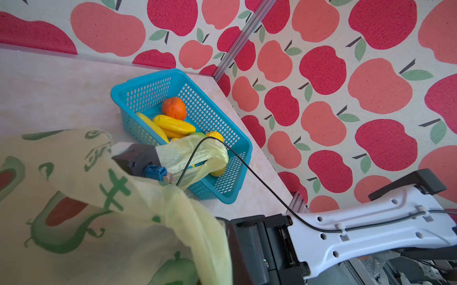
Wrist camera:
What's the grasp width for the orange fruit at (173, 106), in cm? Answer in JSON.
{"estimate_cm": 7.2}

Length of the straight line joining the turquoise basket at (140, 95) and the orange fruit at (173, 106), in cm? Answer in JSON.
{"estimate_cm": 9.0}

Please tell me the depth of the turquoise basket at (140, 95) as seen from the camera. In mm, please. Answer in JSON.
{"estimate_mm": 409}

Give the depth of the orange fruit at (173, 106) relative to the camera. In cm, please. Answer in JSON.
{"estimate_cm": 47.0}

